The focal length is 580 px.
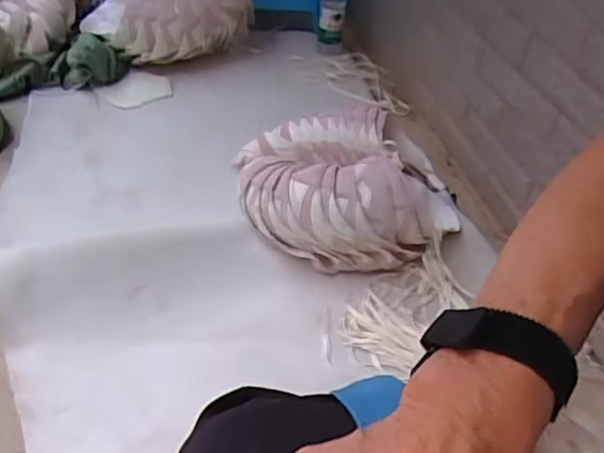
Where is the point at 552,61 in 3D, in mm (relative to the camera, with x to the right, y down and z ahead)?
(383, -250, 863)

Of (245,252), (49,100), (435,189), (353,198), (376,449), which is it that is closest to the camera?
(376,449)

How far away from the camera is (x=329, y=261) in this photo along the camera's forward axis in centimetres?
94.8

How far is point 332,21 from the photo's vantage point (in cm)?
157.6

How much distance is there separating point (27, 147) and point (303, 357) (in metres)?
0.799

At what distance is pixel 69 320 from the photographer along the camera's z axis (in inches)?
35.67

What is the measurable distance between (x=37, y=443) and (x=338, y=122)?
0.704 m

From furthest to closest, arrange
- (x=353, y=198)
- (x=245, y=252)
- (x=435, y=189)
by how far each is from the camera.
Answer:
(x=435, y=189) > (x=245, y=252) > (x=353, y=198)

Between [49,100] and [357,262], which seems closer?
[357,262]

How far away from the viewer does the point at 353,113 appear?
1.085 m

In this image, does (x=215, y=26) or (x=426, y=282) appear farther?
(x=215, y=26)

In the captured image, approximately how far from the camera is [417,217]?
90.2 centimetres

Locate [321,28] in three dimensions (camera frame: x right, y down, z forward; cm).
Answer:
(6.1, -56.1, 167.3)

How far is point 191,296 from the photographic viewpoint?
36.65 inches

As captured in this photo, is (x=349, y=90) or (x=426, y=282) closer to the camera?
(x=426, y=282)

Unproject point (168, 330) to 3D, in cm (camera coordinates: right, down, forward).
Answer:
(-20.3, 16.1, 90.5)

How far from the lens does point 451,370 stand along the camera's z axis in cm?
23.1

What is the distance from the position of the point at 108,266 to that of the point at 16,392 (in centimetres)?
22.2

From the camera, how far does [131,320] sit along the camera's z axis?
0.915m

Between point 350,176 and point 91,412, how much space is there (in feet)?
1.638

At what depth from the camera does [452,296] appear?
3.067ft

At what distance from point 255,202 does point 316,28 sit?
3.101ft

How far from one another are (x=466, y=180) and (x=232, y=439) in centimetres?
95.7
